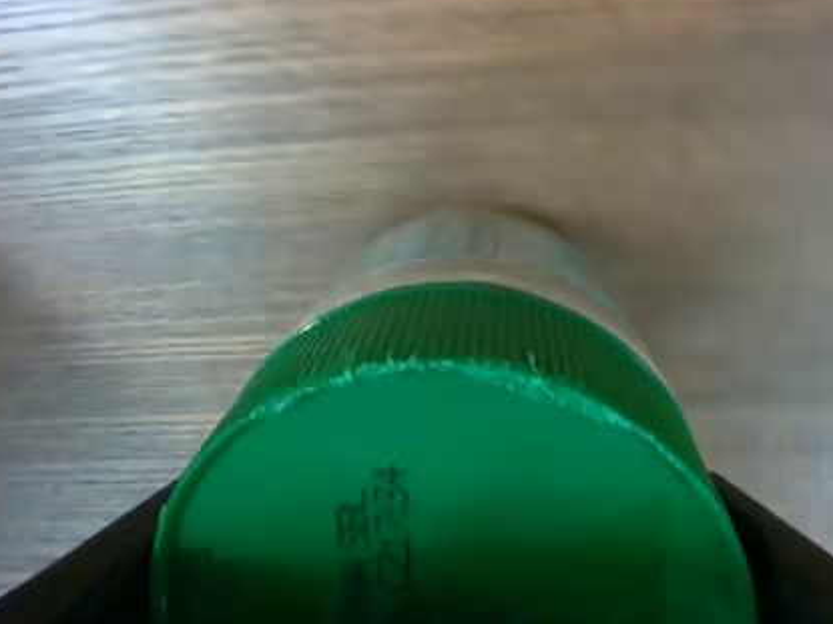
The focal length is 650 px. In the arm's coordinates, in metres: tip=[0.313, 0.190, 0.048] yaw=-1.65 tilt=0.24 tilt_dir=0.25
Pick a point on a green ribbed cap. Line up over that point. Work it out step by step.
Green ribbed cap: pixel (448, 458)
Where the gripper would land: (449, 504)
Error right in the image: about 0.001 m
Error up in the image: about 0.021 m
Image right, in the arm's axes = (cos(yaw), sin(yaw)) = (cos(-1.65), sin(-1.65)) = (-0.079, -0.997)
Image up, in the arm's axes = (-sin(yaw), cos(yaw)) = (0.997, -0.079)
Move = error right * image right + error up * image up = 0.001 * (-0.079, -0.997) + 0.021 * (0.997, -0.079) = (0.021, -0.003) m
Target = tip + move = (0.313, 0.190) + (0.021, -0.003) = (0.334, 0.187) m
Length of the move = sqrt(0.021^2 + (-0.003)^2) = 0.021 m
Lined up already (within 0.02 m)? 0.021 >= 0.02, so no
